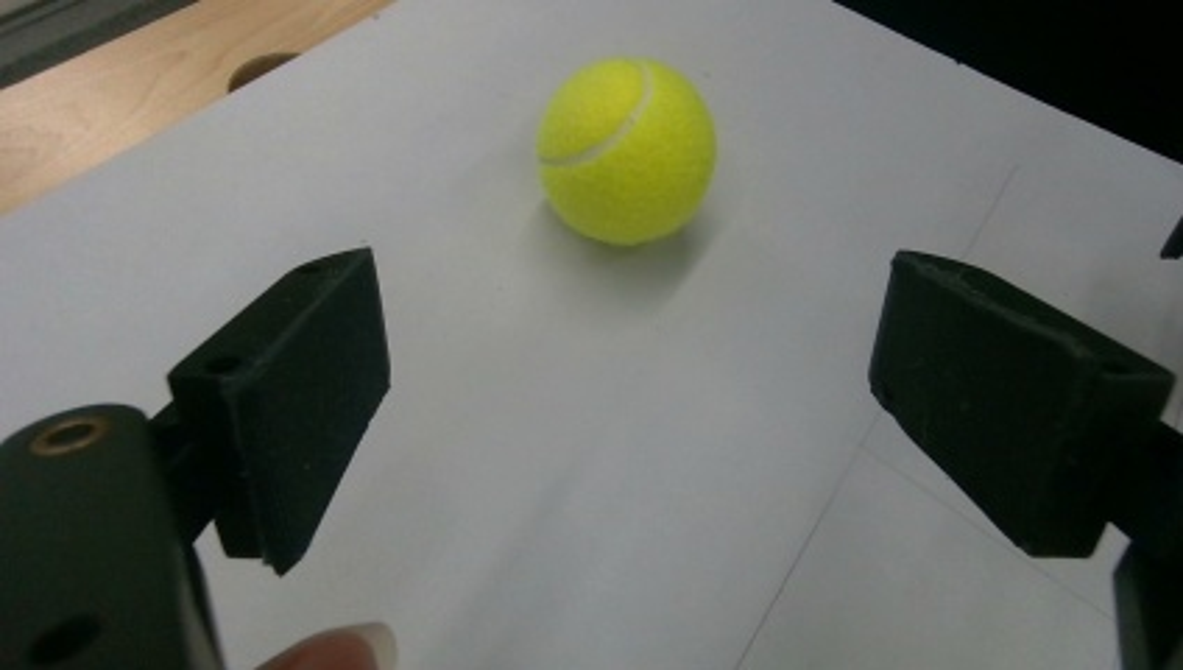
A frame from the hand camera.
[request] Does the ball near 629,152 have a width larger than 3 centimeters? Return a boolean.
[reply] true
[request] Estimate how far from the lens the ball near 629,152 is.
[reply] About 19.7 centimeters.
